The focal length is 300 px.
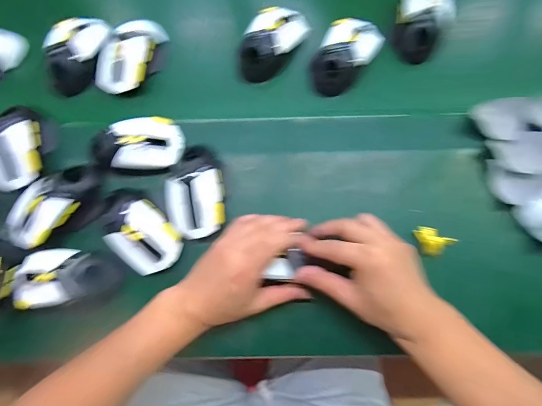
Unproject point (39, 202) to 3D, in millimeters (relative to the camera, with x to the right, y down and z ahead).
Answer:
(-271, 0, 349)

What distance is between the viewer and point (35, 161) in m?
0.366

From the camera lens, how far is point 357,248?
0.294 metres

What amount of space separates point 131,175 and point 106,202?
1.86 inches

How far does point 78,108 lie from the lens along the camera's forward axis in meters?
0.428

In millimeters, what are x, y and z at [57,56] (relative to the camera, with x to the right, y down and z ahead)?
(-290, -199, 404)

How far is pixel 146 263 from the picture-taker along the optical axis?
34.9cm

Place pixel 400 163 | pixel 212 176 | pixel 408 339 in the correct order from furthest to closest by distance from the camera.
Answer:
pixel 400 163 → pixel 212 176 → pixel 408 339

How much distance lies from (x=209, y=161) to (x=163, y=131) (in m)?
0.067

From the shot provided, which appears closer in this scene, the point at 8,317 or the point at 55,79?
the point at 8,317

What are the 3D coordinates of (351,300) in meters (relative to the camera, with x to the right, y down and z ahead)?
(0.082, 0.099, 0.303)

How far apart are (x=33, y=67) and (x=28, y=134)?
0.438 ft

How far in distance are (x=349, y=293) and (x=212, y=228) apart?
17.1 cm

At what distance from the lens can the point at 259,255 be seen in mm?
302

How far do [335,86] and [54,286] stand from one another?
1.410ft

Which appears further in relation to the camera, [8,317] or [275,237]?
[8,317]

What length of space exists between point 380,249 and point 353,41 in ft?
0.959

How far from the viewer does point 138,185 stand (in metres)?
0.391

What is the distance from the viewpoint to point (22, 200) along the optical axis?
35.8 centimetres

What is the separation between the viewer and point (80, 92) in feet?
1.402

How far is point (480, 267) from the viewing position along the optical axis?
0.426 meters

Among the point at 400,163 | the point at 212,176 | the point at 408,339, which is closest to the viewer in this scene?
the point at 408,339

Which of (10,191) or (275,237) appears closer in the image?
(275,237)
